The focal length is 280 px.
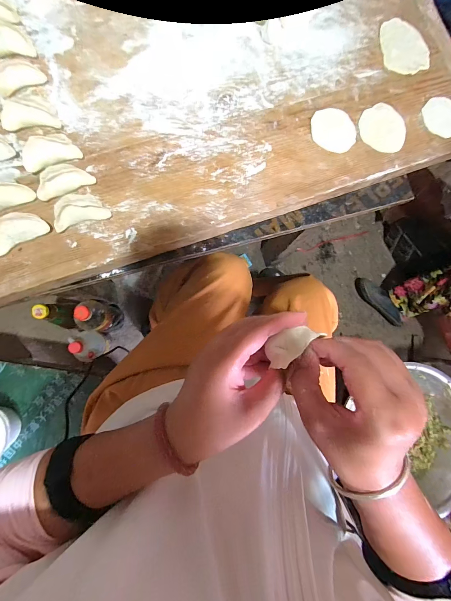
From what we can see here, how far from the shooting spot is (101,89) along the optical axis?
0.390 m

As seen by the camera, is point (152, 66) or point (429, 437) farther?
point (429, 437)

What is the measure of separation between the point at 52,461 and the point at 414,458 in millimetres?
819

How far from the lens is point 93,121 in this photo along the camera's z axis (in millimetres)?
383

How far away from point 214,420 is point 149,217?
27.2 centimetres

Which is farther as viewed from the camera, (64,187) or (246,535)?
(64,187)

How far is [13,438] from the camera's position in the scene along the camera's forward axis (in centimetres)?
57.1

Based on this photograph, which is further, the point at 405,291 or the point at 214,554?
the point at 405,291

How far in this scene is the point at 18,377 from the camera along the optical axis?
23.21 inches

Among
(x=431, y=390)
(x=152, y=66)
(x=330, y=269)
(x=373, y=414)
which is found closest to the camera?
(x=373, y=414)

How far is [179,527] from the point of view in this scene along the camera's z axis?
8.66 inches

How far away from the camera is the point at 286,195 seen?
401mm

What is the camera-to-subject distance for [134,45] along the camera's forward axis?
40.5cm

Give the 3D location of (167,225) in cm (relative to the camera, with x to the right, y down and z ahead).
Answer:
(-7.6, -9.9, 37.4)

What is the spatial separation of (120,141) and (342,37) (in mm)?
392

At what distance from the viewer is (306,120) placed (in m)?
0.424

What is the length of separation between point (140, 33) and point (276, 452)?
0.577 meters

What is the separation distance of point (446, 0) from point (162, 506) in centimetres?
102.4

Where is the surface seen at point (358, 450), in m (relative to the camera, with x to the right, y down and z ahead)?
(0.090, 0.102, 0.192)

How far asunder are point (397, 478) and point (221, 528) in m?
0.144

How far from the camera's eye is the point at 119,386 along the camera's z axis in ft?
1.331

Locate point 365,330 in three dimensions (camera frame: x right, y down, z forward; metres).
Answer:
(0.515, 0.109, 1.045)

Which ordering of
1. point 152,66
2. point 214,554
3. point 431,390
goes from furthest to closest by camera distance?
point 431,390 → point 152,66 → point 214,554
